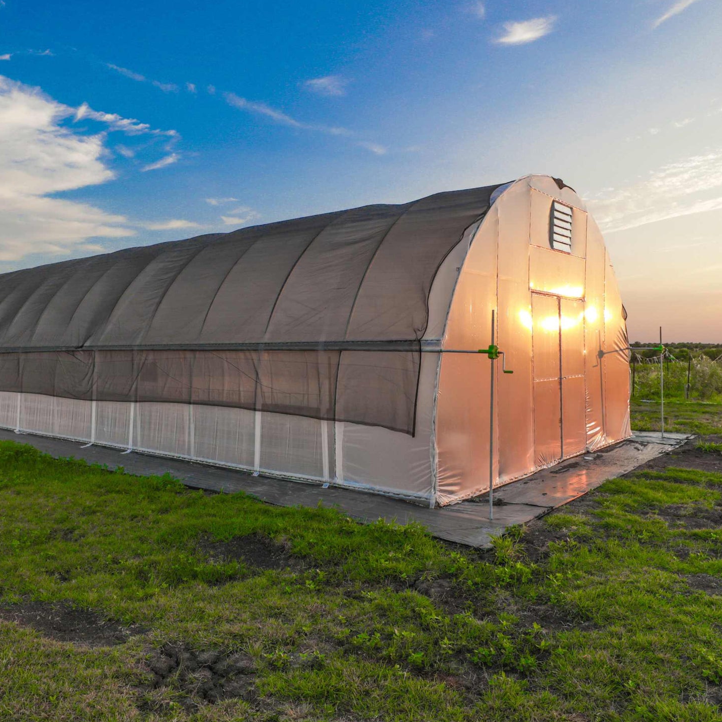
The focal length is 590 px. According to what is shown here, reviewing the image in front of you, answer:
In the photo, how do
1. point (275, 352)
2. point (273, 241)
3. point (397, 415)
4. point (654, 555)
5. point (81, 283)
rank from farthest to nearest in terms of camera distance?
point (81, 283)
point (273, 241)
point (275, 352)
point (397, 415)
point (654, 555)

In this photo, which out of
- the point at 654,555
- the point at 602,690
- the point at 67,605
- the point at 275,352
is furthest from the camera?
the point at 275,352

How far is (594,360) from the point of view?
12.6 m

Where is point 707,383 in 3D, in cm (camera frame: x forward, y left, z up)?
(2437, -1414, -89)

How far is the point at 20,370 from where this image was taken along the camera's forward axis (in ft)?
49.3

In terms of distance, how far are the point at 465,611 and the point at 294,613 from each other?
1.44 metres

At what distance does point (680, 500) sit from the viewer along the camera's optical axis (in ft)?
28.0

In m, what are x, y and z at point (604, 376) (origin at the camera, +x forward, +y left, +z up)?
(13.03, -5.34, -0.34)

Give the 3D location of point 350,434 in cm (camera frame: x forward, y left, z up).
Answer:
(887, 16, -110)

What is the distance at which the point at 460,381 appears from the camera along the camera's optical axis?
850 cm

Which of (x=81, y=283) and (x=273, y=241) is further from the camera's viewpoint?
(x=81, y=283)

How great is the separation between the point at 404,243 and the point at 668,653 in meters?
6.56

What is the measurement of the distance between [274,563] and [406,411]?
2981 millimetres

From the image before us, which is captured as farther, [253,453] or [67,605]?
[253,453]

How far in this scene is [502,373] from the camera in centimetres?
939

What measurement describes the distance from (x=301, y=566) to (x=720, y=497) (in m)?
6.51

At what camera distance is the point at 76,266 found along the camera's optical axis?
17.5 meters

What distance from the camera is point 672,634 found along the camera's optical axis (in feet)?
14.8

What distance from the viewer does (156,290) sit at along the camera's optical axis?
13.2 meters

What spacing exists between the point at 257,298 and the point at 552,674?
27.0ft

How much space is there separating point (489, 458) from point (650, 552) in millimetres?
2950

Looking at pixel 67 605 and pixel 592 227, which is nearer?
pixel 67 605

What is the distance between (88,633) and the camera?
4654 millimetres
